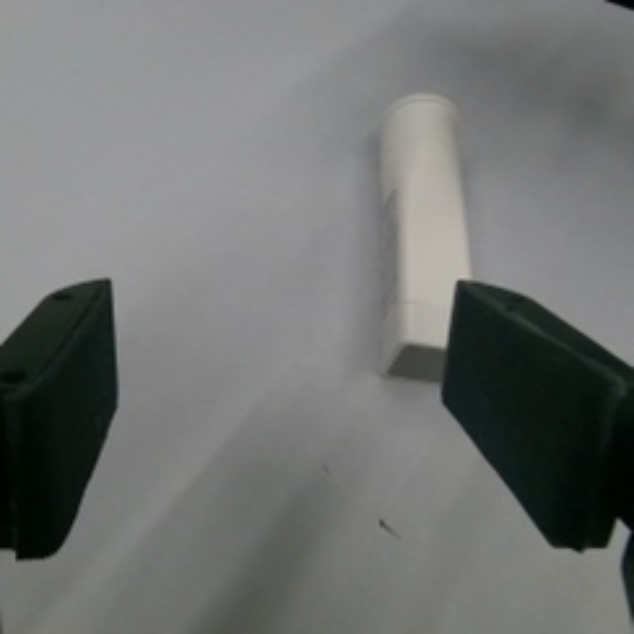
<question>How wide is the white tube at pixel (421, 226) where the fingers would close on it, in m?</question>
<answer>0.021</answer>
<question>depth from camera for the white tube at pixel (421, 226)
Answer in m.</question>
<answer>0.156</answer>
